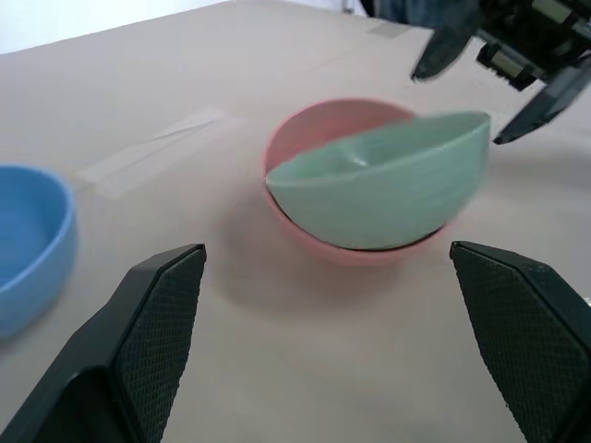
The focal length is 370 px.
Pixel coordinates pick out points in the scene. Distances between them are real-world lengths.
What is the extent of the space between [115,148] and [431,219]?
0.326 meters

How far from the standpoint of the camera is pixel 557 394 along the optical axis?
0.062 m

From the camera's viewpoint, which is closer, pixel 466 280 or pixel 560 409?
pixel 560 409

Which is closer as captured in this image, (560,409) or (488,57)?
(560,409)

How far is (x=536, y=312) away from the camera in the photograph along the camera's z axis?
0.221 feet

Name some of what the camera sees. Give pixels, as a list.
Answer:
- pink bowl (319,139)

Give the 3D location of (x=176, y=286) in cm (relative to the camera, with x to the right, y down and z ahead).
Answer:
(-2.6, 1.4, 8.0)

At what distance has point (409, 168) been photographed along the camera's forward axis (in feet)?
0.581

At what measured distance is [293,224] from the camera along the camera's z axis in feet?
0.743

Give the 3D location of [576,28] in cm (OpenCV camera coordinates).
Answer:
(15.4, -10.7, 19.7)

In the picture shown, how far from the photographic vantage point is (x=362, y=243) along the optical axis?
0.206 m

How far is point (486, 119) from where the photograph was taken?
9.08 inches

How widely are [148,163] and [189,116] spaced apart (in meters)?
0.101

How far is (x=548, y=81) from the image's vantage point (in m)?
0.210

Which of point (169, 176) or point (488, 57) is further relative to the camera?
point (169, 176)

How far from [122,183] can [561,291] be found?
34.1 centimetres

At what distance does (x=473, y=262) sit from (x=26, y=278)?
0.205 metres

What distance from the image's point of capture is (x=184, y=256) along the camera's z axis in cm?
8.9
